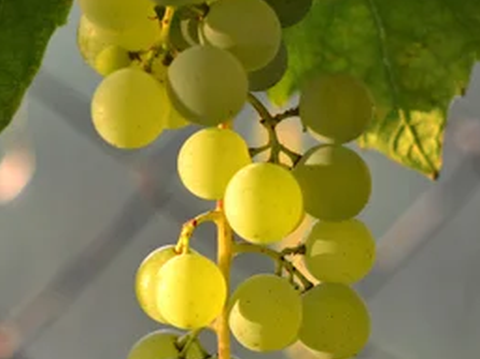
line length the green grape located at 129,109 to point 163,23: 21 mm
deeper of point 223,75 and point 469,42: Point 469,42
measured distance point 223,75 to point 469,42: 86 mm
the green grape located at 129,109 depth (from camera): 385 mm
point 163,23 observed depth: 396 mm
